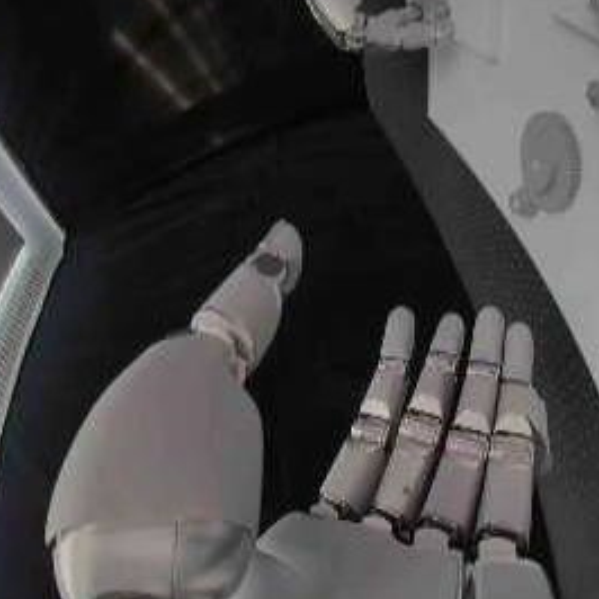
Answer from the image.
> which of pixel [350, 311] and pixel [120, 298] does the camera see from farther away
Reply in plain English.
Seen from the camera, of pixel [350, 311] and pixel [120, 298] the further one is pixel [120, 298].
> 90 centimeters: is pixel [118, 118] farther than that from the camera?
Yep.
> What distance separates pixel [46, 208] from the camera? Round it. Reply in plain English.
Seen from the camera, pixel [46, 208] lies at a depth of 144 centimeters.
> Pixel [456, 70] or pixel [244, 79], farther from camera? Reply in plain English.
Of pixel [456, 70] and pixel [244, 79], the one sitting further away is pixel [244, 79].
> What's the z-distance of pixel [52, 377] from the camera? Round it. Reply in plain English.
Measured from the camera, pixel [52, 377] is 109 centimeters away.
